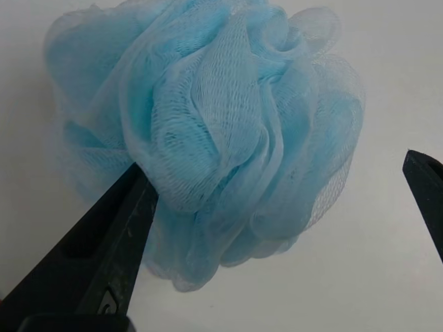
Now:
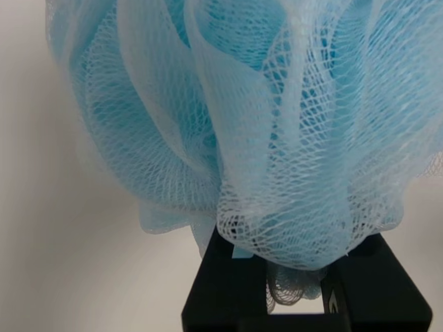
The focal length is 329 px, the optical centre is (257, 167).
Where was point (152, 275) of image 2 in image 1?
out of view
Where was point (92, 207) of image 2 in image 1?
out of view
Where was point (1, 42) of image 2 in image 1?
out of view
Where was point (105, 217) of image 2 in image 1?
out of view
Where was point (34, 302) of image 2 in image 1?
out of view
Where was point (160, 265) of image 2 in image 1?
out of view
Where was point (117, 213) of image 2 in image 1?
out of view
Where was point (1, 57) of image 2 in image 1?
out of view
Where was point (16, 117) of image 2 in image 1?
out of view
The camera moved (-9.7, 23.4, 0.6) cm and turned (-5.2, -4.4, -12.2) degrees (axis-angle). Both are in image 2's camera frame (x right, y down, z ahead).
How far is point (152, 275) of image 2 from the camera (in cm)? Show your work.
In image 1: out of view, so can't triangulate
Depth ≈ 26.6 cm
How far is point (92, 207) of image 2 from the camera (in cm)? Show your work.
In image 1: out of view, so can't triangulate
Depth ≈ 26.6 cm
